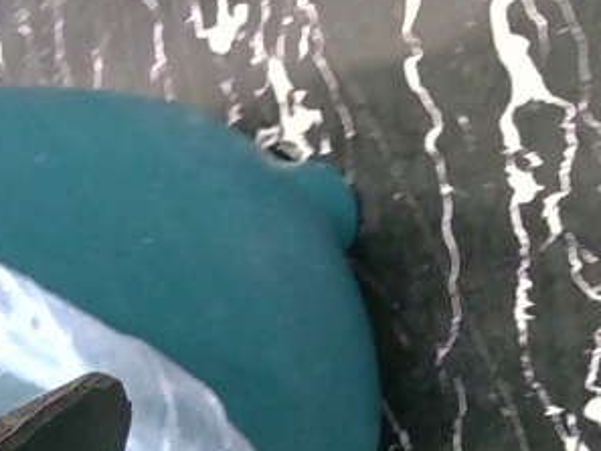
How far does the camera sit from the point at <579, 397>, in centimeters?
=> 24.8
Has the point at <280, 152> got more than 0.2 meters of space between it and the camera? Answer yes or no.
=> yes
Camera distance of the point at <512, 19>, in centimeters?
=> 25.0
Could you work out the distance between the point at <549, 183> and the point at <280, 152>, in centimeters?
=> 11.6
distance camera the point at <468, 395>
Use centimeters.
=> 28.0
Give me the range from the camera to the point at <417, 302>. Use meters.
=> 0.291
